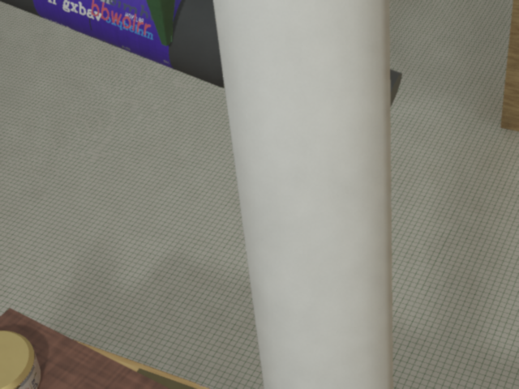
Checking the point at (x=122, y=15) against the point at (x=312, y=156), the one with less depth is the point at (x=312, y=156).
Checking the point at (x=30, y=71) against the point at (x=25, y=341), the one with less depth is the point at (x=25, y=341).
Of the point at (x=39, y=315) and the point at (x=312, y=138), the camera is farther from the point at (x=39, y=315).
The point at (x=312, y=138) and the point at (x=122, y=15) are 14 inches apart.
Straight-line distance, the point at (x=39, y=315) to the point at (x=30, y=71): 44 inches.
